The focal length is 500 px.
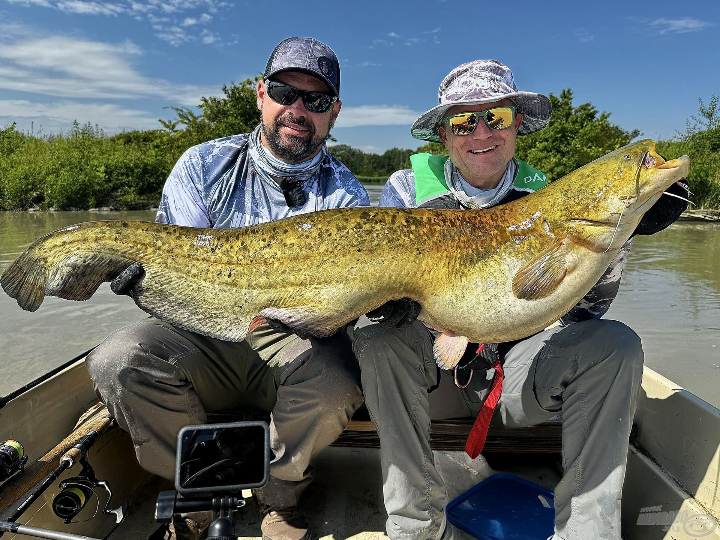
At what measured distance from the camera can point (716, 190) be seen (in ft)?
102

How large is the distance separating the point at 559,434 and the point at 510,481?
480mm

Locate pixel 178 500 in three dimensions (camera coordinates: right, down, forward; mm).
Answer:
(-712, 903, 1947)

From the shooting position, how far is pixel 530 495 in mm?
3205

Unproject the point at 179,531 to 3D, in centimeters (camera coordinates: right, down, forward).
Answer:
(-97, 140, 265)

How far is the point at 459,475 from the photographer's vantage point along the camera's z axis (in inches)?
140

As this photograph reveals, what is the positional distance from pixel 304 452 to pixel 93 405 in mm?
1779

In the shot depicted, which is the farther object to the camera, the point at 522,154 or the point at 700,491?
the point at 522,154

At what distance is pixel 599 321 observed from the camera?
8.63 ft

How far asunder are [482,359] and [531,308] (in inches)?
19.0

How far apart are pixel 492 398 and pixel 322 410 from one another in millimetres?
950

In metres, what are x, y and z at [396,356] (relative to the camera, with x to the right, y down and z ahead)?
(0.19, 0.44, 2.54)

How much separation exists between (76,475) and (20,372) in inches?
175

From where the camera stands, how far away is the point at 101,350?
2654 mm

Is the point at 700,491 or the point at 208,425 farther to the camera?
the point at 700,491

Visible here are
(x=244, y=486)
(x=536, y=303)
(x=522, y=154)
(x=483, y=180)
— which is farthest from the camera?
(x=522, y=154)

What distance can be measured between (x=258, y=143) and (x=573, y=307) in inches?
97.1

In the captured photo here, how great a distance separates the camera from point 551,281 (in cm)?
246

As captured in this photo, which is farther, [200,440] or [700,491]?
[700,491]

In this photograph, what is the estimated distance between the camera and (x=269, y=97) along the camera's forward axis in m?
3.62

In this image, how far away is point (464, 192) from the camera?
3.33 m

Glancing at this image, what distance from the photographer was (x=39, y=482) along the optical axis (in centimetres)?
244

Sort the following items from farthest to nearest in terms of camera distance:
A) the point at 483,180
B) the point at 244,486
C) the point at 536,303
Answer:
the point at 483,180, the point at 536,303, the point at 244,486
